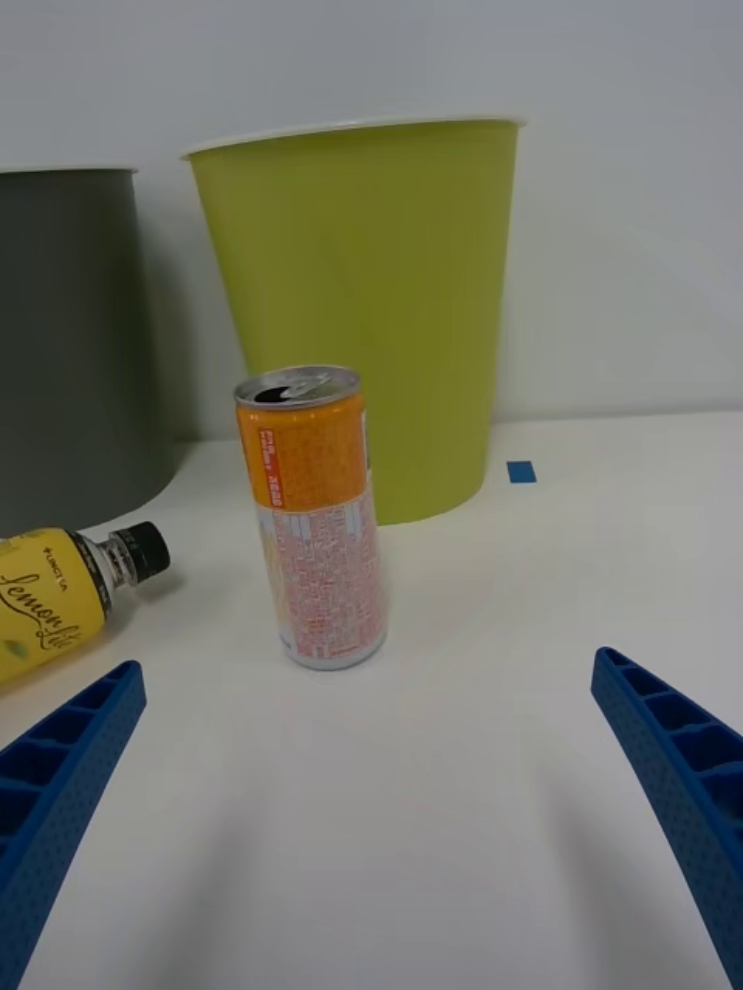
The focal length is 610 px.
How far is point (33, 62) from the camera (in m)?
0.45
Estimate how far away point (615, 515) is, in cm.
39.1
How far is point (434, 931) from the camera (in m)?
0.18
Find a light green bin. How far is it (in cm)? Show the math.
Location: (403, 259)
Opposite edges: (352, 125), (374, 499)
Apparent span = √((374 − 352)² + (499 − 125)²) = 375 px
Real span ≈ 20.8 cm
Distance from the camera = focal length × real span ÷ apparent span = 610 × 20.8 ÷ 375 = 33.8 cm
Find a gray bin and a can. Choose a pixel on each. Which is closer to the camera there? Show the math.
Gray bin: at (81, 418), depth ≈ 41.3 cm
Can: at (305, 449), depth ≈ 23.0 cm
Compare the depths: 23.0 < 41.3
Closer: can
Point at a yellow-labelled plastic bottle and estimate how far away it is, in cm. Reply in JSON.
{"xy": [47, 593], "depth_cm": 28.3}
